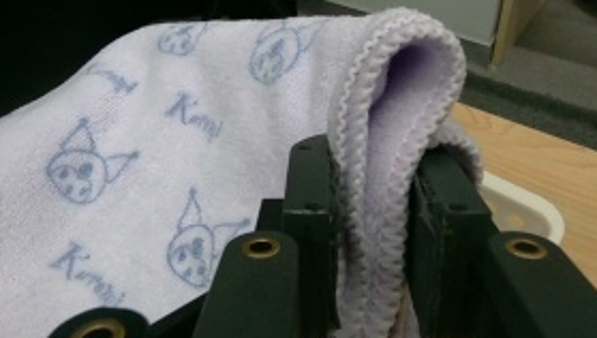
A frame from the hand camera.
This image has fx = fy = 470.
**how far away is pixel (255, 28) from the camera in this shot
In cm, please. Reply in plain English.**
From the look of it, pixel (255, 28) is 16.0 cm from the camera.

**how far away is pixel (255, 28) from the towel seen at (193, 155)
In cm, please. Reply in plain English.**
Going straight from the towel seen at (193, 155) to pixel (255, 28) covers 5.0 cm.

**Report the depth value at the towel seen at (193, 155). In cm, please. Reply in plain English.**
The towel seen at (193, 155) sits 14.4 cm from the camera.

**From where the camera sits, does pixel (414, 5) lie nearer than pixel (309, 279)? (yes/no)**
No.

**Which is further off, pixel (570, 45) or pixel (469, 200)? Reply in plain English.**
Of pixel (570, 45) and pixel (469, 200), the one sitting further away is pixel (570, 45).

